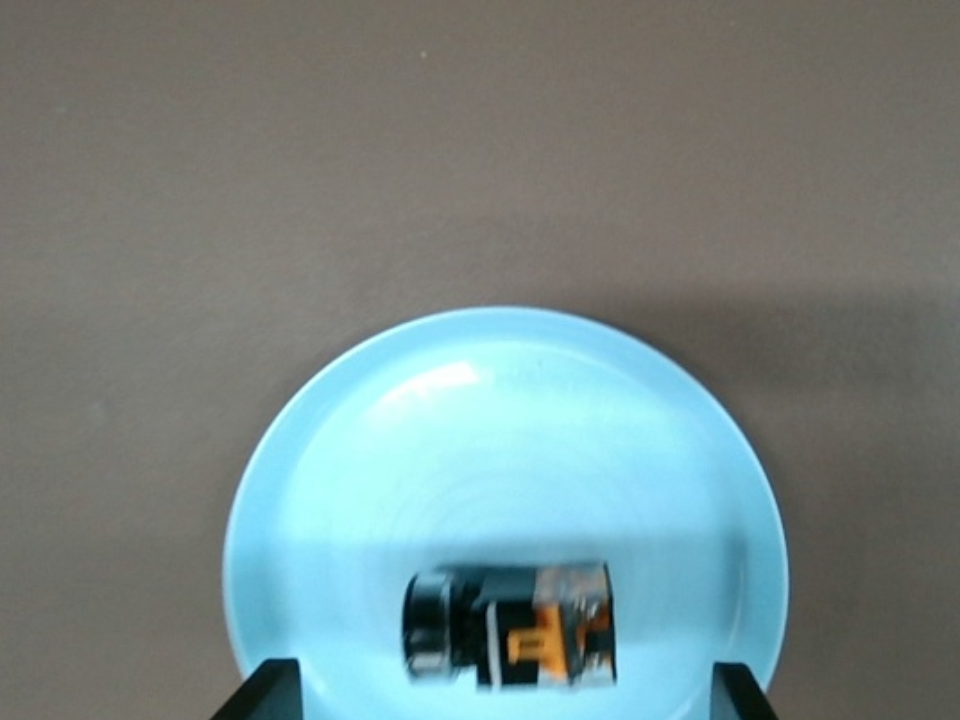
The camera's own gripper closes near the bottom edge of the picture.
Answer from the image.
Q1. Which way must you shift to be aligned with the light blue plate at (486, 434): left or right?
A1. left

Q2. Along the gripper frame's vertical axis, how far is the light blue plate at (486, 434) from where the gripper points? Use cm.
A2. 5.7 up

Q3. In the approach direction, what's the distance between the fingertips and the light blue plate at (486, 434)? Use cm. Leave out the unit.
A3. 7.2

